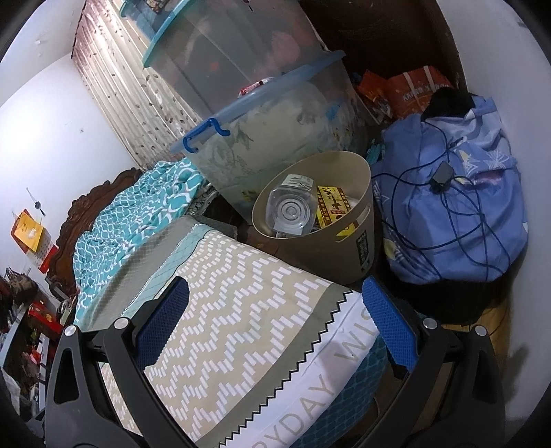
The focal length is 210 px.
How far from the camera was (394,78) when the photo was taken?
0.673 meters

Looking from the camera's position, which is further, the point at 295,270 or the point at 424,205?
the point at 424,205

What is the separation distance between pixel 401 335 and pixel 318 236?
0.209 m

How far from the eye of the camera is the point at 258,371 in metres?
0.147

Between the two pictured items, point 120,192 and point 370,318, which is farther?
point 120,192

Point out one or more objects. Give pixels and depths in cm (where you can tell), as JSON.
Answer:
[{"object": "yellow wrapper", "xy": [332, 203], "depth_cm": 35.6}, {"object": "clear plastic bottle", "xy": [291, 210]}, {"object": "lidded storage box", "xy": [276, 138], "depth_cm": 40.4}, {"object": "waste bin", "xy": [344, 248], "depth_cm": 30.3}]

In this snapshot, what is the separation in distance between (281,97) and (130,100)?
1.879 meters

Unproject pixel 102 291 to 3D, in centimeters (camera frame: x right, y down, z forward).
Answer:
(-57.7, 23.2, 50.5)

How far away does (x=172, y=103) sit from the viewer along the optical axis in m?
1.244

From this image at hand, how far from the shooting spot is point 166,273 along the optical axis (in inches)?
14.52

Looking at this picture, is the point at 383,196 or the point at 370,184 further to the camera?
the point at 383,196

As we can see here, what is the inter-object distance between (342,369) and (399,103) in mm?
1002

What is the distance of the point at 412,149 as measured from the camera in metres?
0.495

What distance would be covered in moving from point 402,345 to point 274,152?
1.385 ft

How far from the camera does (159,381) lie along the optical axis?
17.6 cm

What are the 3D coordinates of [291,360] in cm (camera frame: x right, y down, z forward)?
(1.3, 11.0, 14.3)

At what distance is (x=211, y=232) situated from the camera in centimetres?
37.5

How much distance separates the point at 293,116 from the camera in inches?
14.22
